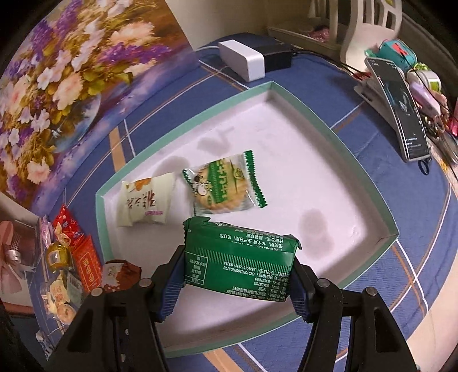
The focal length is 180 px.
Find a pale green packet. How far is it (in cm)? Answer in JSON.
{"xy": [225, 185], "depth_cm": 16.2}
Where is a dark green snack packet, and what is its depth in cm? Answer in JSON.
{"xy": [226, 259], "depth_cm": 9.6}
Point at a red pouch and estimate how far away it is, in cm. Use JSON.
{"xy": [85, 256], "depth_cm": 20.0}
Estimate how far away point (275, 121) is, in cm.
20.0
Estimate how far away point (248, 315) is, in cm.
14.6
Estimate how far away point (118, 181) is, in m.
0.21
